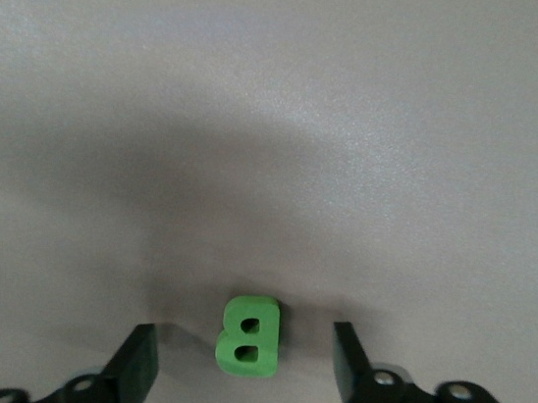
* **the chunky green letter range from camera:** 15.4 cm
